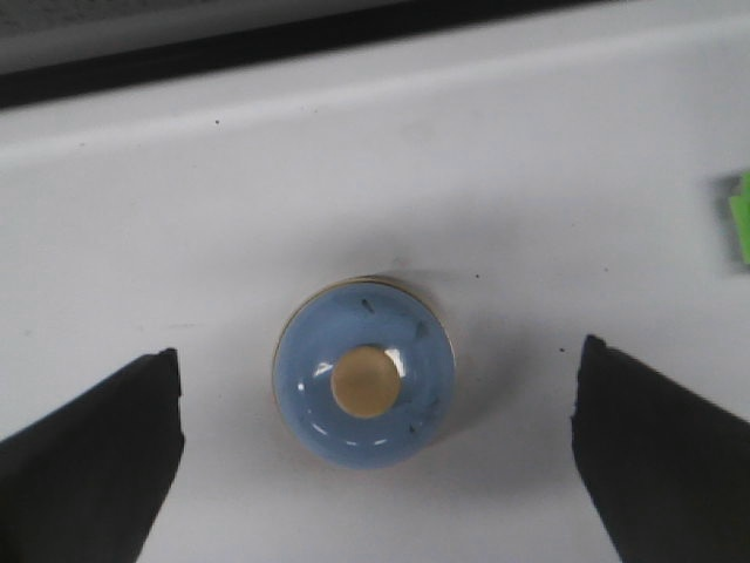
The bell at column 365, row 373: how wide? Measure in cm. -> I'd estimate 5.9 cm.
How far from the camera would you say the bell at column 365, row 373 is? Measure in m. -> Roughly 0.175 m.
